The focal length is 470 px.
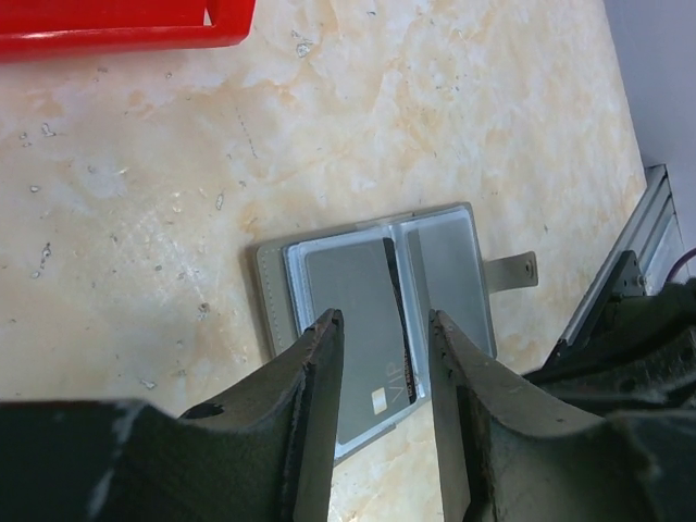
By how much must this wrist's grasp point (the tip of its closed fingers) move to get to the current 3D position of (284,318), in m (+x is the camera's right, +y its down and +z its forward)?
(-0.038, 0.004, 0.047)

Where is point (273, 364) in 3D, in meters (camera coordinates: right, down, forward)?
(-0.015, 0.022, 0.100)

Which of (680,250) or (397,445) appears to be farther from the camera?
(680,250)

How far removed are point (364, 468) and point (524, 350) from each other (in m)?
0.166

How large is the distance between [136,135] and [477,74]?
23.7 centimetres

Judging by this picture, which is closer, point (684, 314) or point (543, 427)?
point (543, 427)

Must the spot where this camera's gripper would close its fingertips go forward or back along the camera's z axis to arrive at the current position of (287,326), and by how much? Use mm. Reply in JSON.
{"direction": "forward", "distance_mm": 47}

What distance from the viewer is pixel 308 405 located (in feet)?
0.266

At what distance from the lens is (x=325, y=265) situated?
20.6cm

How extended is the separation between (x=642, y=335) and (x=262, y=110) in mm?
216

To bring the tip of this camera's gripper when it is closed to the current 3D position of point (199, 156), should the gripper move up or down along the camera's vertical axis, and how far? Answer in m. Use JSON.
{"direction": "up", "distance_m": 0.060}

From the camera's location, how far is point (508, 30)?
0.350 m

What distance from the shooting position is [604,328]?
1.323ft

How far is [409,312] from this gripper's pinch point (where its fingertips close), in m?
0.093

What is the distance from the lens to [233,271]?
191 millimetres

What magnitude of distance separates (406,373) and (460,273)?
71 millimetres

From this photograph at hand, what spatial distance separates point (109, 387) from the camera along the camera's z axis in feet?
0.523

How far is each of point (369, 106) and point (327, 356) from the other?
17.3 cm

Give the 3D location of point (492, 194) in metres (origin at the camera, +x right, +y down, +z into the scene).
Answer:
(0.100, -0.046, 0.320)

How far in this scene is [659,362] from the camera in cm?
21.6

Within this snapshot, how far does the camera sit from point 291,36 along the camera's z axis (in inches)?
8.53

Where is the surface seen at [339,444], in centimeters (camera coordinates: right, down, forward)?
(-0.3, 8.0, 20.6)

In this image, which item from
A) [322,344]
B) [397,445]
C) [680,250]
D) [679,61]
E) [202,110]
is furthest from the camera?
[680,250]

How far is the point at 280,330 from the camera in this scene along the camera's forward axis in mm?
195

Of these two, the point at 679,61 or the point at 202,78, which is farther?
the point at 679,61

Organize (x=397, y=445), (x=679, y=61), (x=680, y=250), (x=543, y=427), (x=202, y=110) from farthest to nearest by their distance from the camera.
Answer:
(x=680, y=250)
(x=679, y=61)
(x=397, y=445)
(x=202, y=110)
(x=543, y=427)

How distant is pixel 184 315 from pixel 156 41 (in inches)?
3.62
